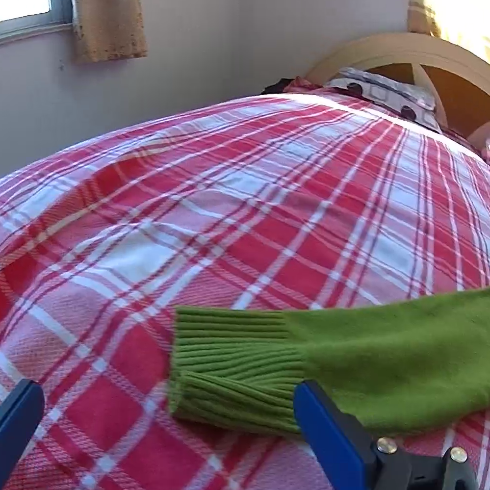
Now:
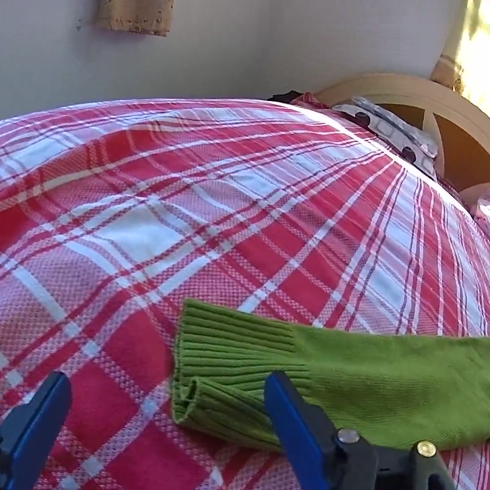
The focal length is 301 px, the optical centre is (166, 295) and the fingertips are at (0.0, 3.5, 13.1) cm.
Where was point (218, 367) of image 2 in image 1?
[210, 363]
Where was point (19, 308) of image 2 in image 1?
[37, 340]
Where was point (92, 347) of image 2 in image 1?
[101, 363]
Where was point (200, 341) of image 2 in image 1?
[192, 343]
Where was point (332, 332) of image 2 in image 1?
[332, 312]
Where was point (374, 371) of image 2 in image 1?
[379, 342]
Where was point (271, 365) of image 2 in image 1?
[263, 353]
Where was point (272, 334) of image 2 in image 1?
[264, 325]
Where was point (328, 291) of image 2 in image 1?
[326, 272]
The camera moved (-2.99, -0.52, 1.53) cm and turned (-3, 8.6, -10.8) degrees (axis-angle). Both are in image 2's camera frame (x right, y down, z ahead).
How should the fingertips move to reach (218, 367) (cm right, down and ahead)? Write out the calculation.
In image 1: (210, 363)
Lens distortion: small
Corrected for the turn = (210, 363) rotated by (3, -8.6, 10.8) degrees = (153, 349)
Parallax in x = 153 − 218 = -65 px
Pixels from centre = 153 − 166 = -13 px
Depth = (focal length × move right − pixels from centre × move ahead) / parallax = (301 × (-2.99) − (-13) × 1.53) / (-65) = (-899.99 − (-19.89)) / (-65) = -880.1 / (-65) = 13.5 cm
Right of the camera ≈ 2.4 cm
Down from the camera ≈ 3.4 cm
From the fingertips = (right, down, depth) − fingertips = (2.4, 3.4, 13.5) − (0.0, 3.5, 13.1) = (2.4, -0.1, 0.4) cm
Between the fingers? maybe
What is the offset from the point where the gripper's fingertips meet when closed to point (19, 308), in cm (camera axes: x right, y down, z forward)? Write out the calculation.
In image 1: (37, 340)
Lens distortion: noticeable, but triangulation still works here
Corrected for the turn = (37, 340) rotated by (3, -8.6, 10.8) degrees = (-25, 296)
Parallax in x = -25 − 19 = -44 px
Pixels from centre = -25 − 166 = -191 px
Depth = (focal length × move right − pixels from centre × move ahead) / parallax = (301 × (-2.99) − (-191) × 1.53) / (-44) = (-899.99 − (-292.23)) / (-44) = -607.76 / (-44) = 13.8 cm
Right of the camera ≈ -7.3 cm
Down from the camera ≈ 0.7 cm
From the fingertips = (right, down, depth) − fingertips = (-7.3, 0.7, 13.8) − (0.0, 3.5, 13.1) = (-7.3, -2.8, 0.7) cm
Between the fingers? no
